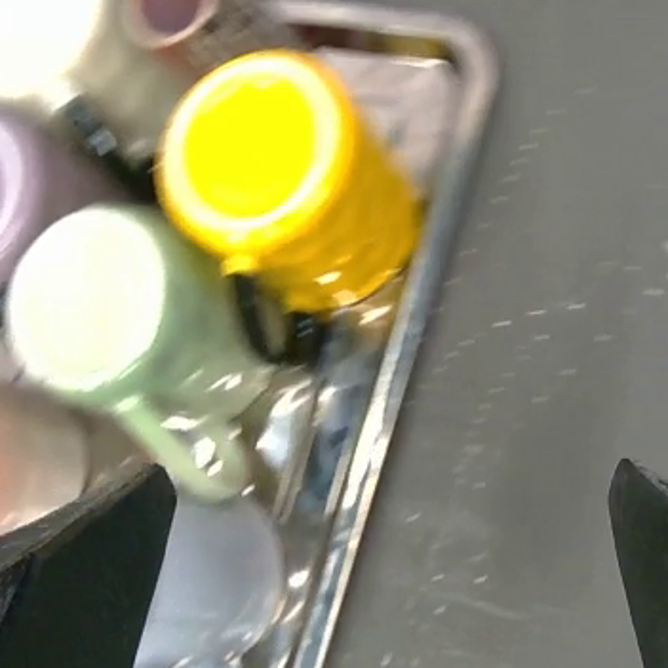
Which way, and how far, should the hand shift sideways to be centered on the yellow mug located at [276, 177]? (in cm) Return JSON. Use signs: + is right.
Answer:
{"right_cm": -4.5}
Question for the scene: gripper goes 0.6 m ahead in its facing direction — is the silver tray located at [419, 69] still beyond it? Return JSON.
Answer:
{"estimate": false}
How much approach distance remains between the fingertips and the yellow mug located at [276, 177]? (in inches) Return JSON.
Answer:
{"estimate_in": 6.1}
